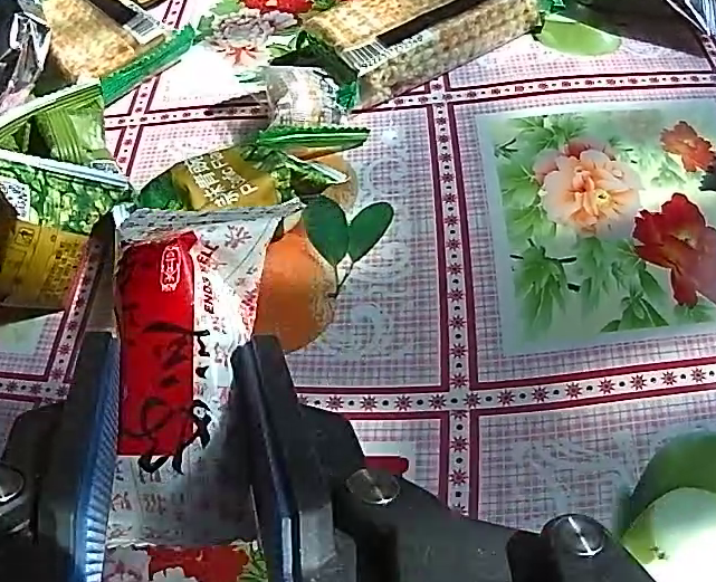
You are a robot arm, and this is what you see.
Measure how far the surface at (x=164, y=403) and the red label located at (x=184, y=342) are from each other. Roughly is fine. Answer: Around 1 centimetre.
Is the red label located at (x=184, y=342) or the surface at (x=566, y=370) the nearer one? Answer: I'd say the red label located at (x=184, y=342).
distance camera the surface at (x=164, y=403)
Roughly is fine. Answer: About 11 centimetres.
the depth at the surface at (x=687, y=555)? Roughly is fine. Answer: It's about 16 centimetres away.
Tell me the distance from the viewpoint to the surface at (x=258, y=316). Roughly is fine. Answer: The depth is 21 centimetres.
Depth estimate for the surface at (x=588, y=204), please. Roughly is fine. Answer: Roughly 22 centimetres from the viewpoint.
